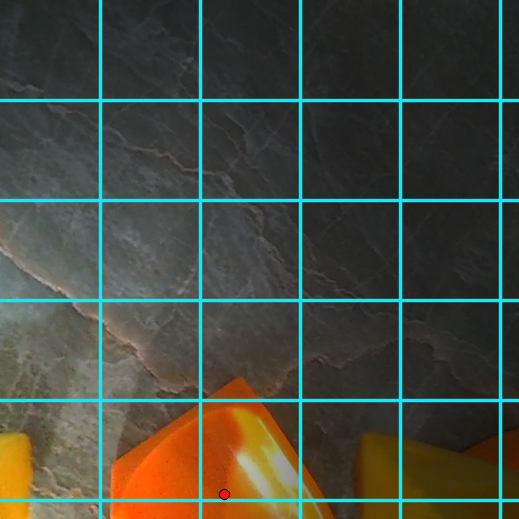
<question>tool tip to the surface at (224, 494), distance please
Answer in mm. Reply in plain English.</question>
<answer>Something like 9 millimeters.</answer>
